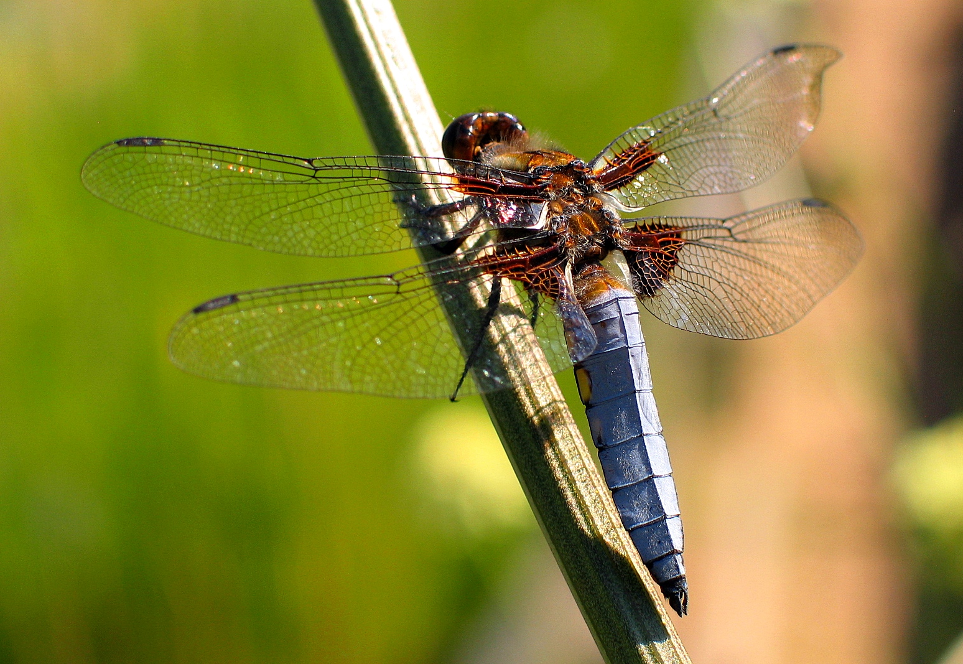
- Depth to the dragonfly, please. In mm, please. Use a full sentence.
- The dragonfly lies at roughly 68 mm from the camera.
